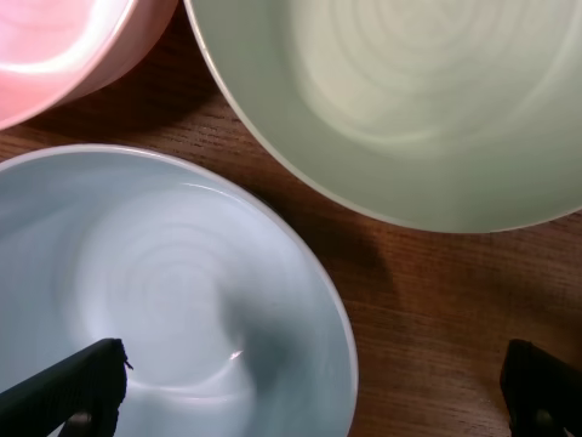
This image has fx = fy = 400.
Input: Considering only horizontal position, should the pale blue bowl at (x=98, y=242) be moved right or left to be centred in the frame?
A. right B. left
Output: A.
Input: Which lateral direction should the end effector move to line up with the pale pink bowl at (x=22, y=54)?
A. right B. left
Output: B.
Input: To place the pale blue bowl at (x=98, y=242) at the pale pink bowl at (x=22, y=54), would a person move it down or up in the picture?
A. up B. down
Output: A.
